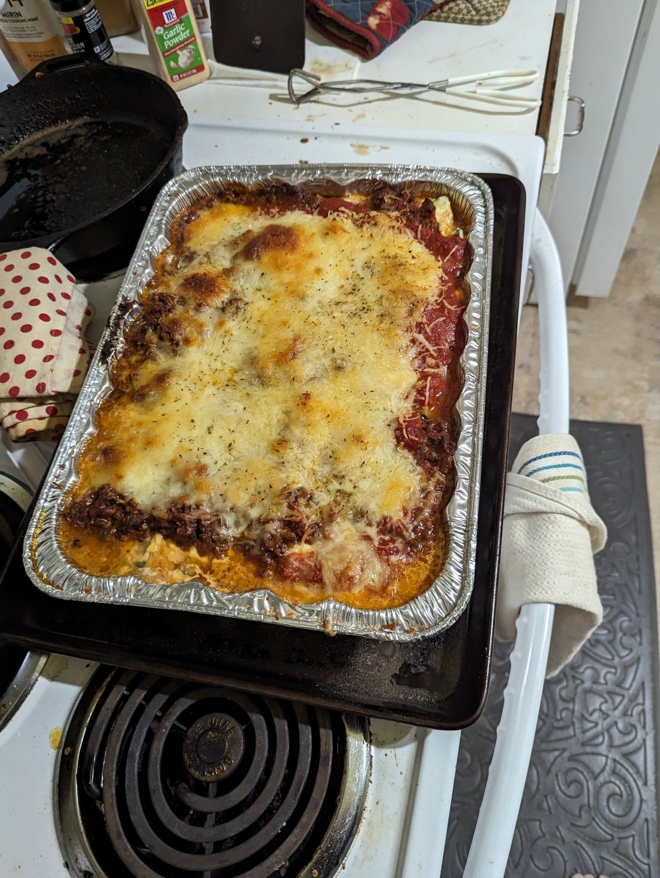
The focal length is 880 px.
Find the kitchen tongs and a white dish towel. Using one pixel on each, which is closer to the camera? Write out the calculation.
Kitchen tongs: pixel (450, 87), depth ≈ 75.0 cm
White dish towel: pixel (550, 545), depth ≈ 54.2 cm
Compare the depths: 54.2 < 75.0
Closer to the camera: white dish towel
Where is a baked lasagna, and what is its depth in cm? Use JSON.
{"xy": [284, 398], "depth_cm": 56.7}
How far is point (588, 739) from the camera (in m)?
0.77
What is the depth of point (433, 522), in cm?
53.1
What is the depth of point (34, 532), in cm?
54.7
